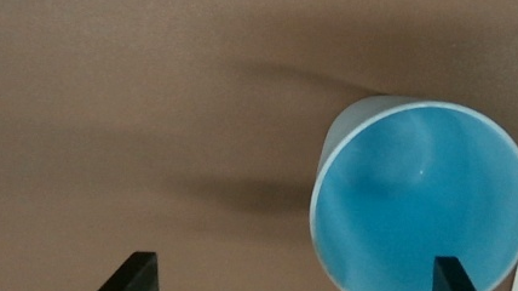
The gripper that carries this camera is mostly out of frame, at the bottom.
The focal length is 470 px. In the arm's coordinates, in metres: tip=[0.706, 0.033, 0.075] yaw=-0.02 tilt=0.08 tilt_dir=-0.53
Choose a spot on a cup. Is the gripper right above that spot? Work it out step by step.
Cup: pixel (419, 205)
Spot straight below the gripper: (295, 202)
Offset right in the image ≈ 0.059 m
Offset up in the image ≈ 0.003 m
Image right, in the arm's axes = (cos(yaw), sin(yaw)) = (cos(-0.02), sin(-0.02)) = (1.000, -0.020)
Image up, in the arm's axes = (-sin(yaw), cos(yaw)) = (0.020, 1.000)
Move = offset right × image right + offset up × image up = 0.059 × (1.000, -0.020) + 0.003 × (0.020, 1.000) = (0.059, 0.002) m
New position = tip + move = (0.706, 0.033) + (0.059, 0.002) = (0.765, 0.035) m
Length of the move = √(0.059² + 0.002²) = 0.059 m
Lined up (within 0.02 m)? 0.059 ≥ 0.02, so no
